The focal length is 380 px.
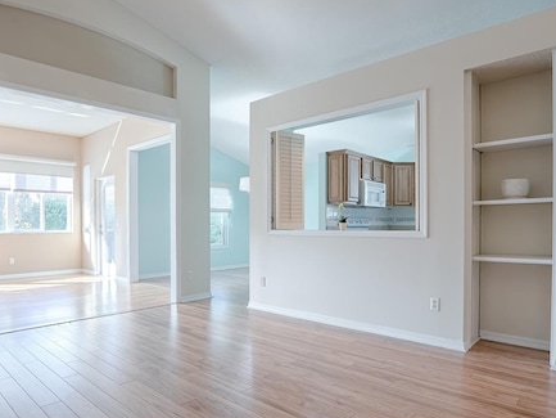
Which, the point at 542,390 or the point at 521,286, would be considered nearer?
the point at 542,390

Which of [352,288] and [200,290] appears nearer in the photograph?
[352,288]

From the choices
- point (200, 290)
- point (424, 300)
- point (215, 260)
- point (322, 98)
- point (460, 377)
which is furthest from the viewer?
point (215, 260)

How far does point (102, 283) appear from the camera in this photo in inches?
268

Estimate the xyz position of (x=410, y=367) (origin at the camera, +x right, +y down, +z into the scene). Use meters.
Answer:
(1.01, 1.23, 2.95)

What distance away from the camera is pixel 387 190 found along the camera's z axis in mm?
7653

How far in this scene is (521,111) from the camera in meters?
3.70

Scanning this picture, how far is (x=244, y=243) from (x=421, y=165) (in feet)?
22.2

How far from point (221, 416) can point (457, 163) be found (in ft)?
9.32

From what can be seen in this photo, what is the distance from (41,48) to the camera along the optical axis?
4.06 m

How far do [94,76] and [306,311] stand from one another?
12.6ft

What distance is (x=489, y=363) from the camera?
10.2 ft

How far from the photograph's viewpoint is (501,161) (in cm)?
382

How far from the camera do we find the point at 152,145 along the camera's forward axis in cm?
681

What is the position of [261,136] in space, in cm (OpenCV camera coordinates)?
(-24, -94, 501)

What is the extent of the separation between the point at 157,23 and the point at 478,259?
4.77 metres

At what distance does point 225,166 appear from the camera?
377 inches

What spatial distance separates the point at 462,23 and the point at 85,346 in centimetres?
520

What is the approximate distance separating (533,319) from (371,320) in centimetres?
139

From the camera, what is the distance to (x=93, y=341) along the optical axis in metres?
3.36

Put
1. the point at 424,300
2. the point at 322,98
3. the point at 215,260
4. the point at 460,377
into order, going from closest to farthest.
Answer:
the point at 460,377 → the point at 424,300 → the point at 322,98 → the point at 215,260

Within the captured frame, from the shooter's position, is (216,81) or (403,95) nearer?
(403,95)

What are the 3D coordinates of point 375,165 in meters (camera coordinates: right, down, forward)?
(1.74, -0.78, 7.09)
